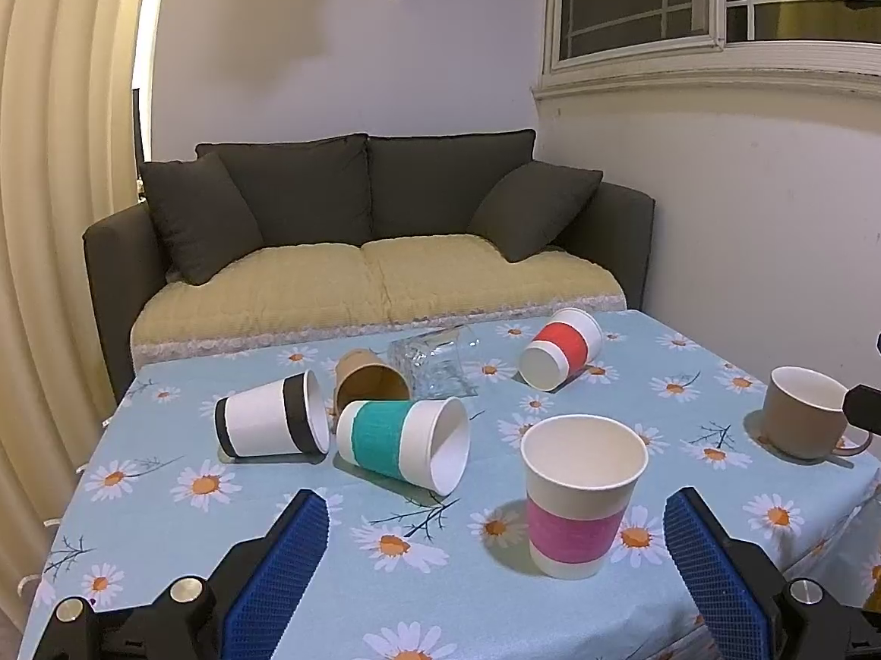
Input: Cutting a strip off one side of this photo to lose the tan mug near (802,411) but keep the pink-banded paper cup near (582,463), which side should I cut, left or right?
Output: right
Input: Suppose I flip the picture like a mirror. Where does the pink-banded paper cup land relative to the tan mug: left or right?
Output: right
